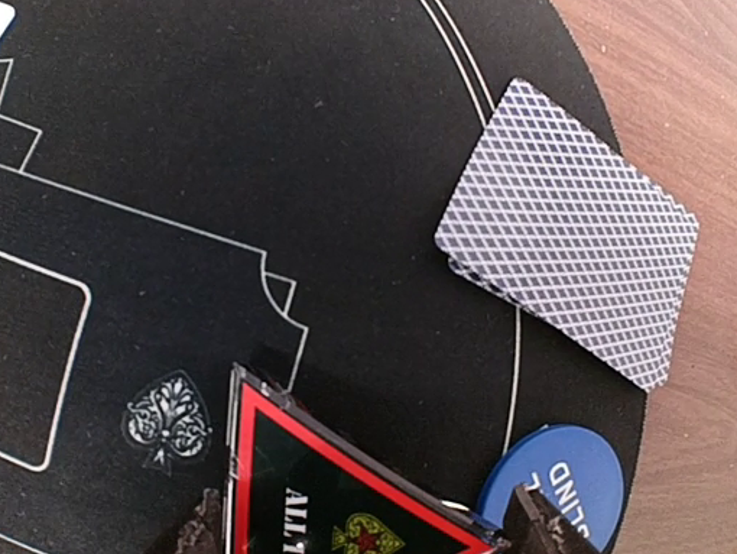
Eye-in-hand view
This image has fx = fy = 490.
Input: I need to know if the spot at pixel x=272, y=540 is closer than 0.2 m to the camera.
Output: Yep
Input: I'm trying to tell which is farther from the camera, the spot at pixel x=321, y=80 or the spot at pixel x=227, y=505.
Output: The spot at pixel x=321, y=80
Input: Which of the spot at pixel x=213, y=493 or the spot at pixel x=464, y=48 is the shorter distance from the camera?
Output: The spot at pixel x=213, y=493
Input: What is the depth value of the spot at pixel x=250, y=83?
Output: 0.115 m
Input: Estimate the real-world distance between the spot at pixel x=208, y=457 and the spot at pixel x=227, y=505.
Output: 0.016 m
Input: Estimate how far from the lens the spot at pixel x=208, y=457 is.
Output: 0.100 m
